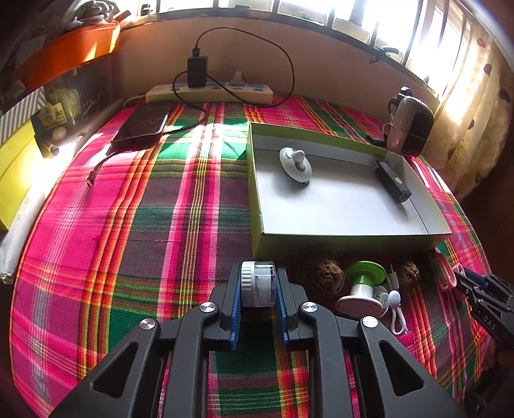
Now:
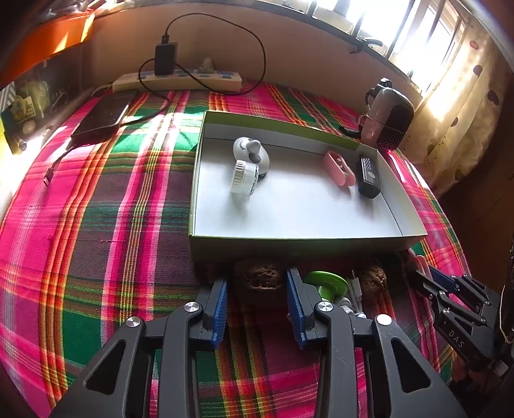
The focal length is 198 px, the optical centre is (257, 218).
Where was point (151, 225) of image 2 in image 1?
[208, 226]
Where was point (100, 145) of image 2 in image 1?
[144, 151]
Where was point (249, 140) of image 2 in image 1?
[293, 151]
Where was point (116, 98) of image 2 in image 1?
[150, 109]
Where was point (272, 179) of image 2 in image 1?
[316, 186]
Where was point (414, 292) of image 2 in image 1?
[440, 288]
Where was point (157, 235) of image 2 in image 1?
[216, 235]
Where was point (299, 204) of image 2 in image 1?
[340, 208]
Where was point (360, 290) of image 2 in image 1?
[397, 283]
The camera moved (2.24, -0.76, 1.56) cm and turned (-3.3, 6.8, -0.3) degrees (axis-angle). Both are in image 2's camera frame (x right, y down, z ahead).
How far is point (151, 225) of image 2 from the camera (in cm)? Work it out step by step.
Match in image 1: (208, 226)
Lens distortion: too large to triangulate
Estimated depth: about 13.4 cm
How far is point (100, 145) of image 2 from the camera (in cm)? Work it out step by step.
Match in image 1: (144, 151)
Lens distortion: too large to triangulate
Estimated depth: about 16.5 cm
